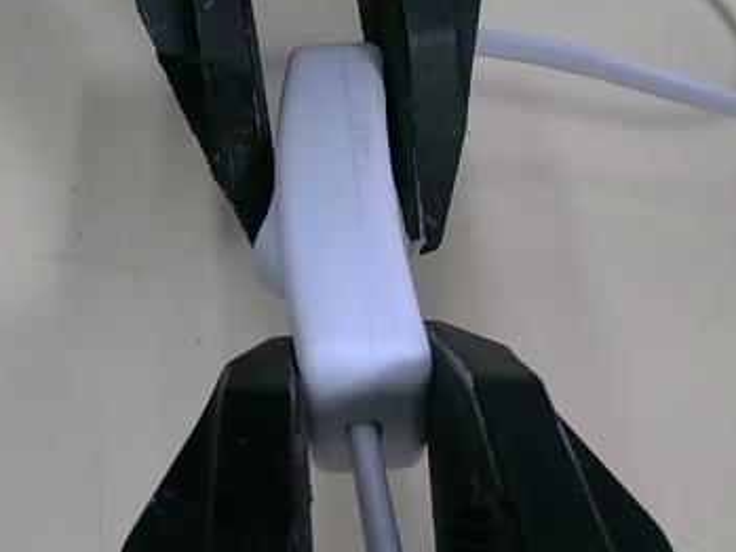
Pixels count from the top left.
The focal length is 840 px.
estimated 3D distance, the spot at [395, 542] to the spot at [623, 416] (mm): 104
est. distance the spot at [34, 291] to the spot at [186, 17] (mm): 77
depth to the spot at [667, 308] (mm): 191
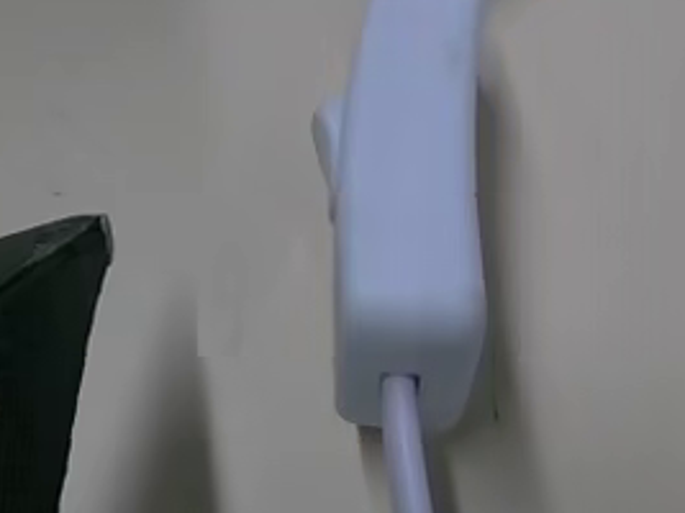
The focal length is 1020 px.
estimated 3D distance, the spot at [147, 175] to the spot at [175, 78] (mm): 17
est. distance the spot at [275, 93] to the spot at [568, 375] (mm): 57
depth to the spot at [106, 39] (mm): 152
